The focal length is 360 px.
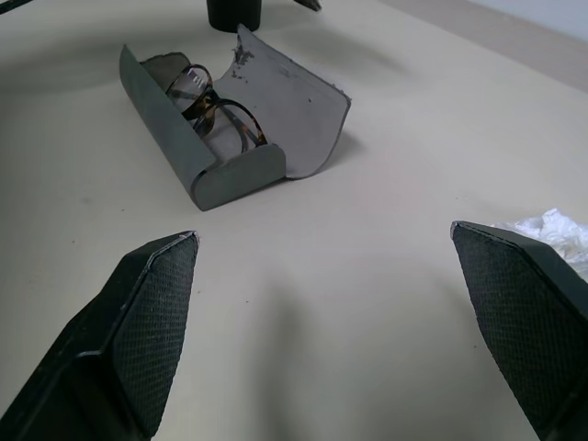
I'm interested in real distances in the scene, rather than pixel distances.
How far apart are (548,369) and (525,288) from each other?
0.047 feet

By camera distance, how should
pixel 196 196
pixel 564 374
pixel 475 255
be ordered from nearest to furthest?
1. pixel 564 374
2. pixel 475 255
3. pixel 196 196

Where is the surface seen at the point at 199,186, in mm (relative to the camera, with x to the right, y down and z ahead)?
(-48, -16, 192)

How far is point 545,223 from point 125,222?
0.716 feet

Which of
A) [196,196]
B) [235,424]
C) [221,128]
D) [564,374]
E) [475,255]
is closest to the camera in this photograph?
[564,374]

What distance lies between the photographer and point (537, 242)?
7.5 cm

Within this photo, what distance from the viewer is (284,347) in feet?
0.500

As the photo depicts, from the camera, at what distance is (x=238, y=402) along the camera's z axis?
0.134 metres

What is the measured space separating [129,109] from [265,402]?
0.235 meters

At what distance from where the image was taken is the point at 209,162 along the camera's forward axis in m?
0.188

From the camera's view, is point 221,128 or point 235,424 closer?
point 235,424

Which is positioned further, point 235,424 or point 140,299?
point 235,424

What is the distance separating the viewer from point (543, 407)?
0.065 m

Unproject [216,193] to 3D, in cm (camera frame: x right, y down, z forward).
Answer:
(-4.1, -1.3, 20.1)

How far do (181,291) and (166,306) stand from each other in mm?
11

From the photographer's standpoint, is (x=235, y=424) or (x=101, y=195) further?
(x=101, y=195)

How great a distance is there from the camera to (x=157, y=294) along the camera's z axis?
73 millimetres

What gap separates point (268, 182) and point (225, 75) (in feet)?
0.439

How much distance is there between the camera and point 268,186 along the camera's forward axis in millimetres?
227

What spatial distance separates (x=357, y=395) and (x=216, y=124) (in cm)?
17.7

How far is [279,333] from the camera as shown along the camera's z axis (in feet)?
0.513

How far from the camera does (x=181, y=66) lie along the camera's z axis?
0.274 metres

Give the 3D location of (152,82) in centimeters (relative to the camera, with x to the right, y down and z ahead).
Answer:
(-9.1, -8.9, 24.0)
